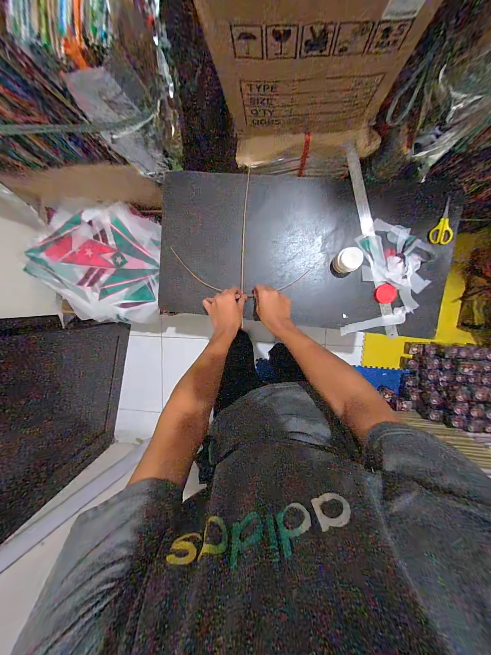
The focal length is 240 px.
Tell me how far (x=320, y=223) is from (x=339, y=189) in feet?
0.300

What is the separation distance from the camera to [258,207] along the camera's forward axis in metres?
0.692

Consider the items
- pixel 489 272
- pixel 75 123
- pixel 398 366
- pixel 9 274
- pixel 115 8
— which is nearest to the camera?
pixel 115 8

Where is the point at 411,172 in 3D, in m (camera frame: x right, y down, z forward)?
(0.444, -0.416, 0.648)

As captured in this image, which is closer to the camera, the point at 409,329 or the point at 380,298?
the point at 380,298

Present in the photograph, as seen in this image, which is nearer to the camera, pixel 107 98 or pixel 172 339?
pixel 107 98

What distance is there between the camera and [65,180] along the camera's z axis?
0.868 metres

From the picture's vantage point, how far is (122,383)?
150.2 cm

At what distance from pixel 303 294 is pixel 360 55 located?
477mm

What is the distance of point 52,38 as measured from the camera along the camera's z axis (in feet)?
1.213

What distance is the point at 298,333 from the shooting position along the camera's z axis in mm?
533

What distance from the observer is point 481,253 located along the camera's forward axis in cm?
115.5

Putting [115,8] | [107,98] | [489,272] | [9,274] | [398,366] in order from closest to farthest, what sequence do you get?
1. [115,8]
2. [107,98]
3. [9,274]
4. [489,272]
5. [398,366]

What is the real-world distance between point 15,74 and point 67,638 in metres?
0.755

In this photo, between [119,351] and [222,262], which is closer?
[222,262]

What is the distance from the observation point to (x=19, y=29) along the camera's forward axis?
1.178 feet

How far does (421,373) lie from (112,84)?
5.036 feet

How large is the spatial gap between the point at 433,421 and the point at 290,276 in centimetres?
107.6

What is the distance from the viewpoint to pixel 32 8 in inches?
14.13

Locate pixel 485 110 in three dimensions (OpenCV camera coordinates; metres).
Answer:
(0.492, -0.445, 0.496)

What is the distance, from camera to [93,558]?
21.8 centimetres

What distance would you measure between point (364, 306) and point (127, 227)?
903 mm

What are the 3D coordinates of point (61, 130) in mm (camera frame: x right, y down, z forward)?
(-430, -461, 566)
